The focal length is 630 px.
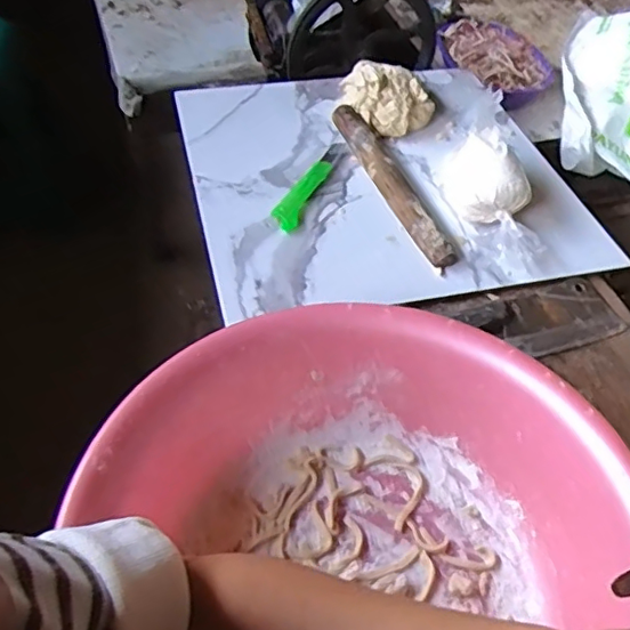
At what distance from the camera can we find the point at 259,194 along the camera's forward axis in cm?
82.0

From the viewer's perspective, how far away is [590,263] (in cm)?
76.7

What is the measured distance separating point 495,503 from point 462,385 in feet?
0.358

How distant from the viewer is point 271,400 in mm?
566

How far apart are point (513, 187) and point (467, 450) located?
1.136 feet

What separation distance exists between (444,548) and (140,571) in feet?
0.977

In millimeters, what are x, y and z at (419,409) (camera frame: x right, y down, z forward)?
(95, 86, 579)

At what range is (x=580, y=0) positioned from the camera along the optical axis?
1769 millimetres

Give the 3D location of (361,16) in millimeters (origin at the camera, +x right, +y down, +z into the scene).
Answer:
(76, -492, 1046)

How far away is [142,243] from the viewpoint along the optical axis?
5.987 ft

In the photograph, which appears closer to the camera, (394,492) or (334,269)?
(394,492)

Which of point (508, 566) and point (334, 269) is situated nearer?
point (508, 566)

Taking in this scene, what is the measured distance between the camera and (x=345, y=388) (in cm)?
58.0

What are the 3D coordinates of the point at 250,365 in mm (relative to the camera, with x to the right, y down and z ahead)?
(-55, 44, 545)

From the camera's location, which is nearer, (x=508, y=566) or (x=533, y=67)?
(x=508, y=566)

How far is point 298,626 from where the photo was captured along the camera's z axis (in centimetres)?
33.5

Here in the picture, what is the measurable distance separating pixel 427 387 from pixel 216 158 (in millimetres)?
473

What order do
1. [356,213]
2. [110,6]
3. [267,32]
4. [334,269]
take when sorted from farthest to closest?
1. [110,6]
2. [267,32]
3. [356,213]
4. [334,269]

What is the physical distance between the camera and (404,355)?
1.832 feet

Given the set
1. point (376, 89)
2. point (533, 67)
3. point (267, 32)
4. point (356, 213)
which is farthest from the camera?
point (533, 67)

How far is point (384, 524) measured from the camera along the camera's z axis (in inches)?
21.48

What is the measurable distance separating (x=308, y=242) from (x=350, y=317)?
0.235 m

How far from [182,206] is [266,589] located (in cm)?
149.5
